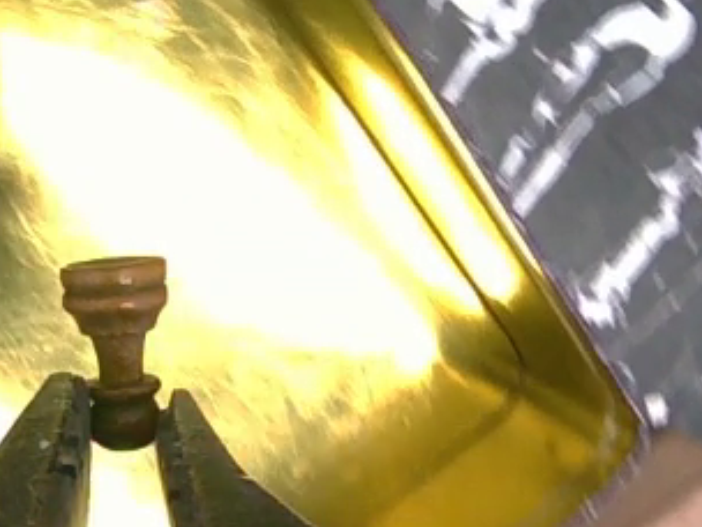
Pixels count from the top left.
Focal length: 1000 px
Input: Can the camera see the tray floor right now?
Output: Yes
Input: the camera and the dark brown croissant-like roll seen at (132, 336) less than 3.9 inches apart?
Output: Can't see any dark brown croissant-like roll
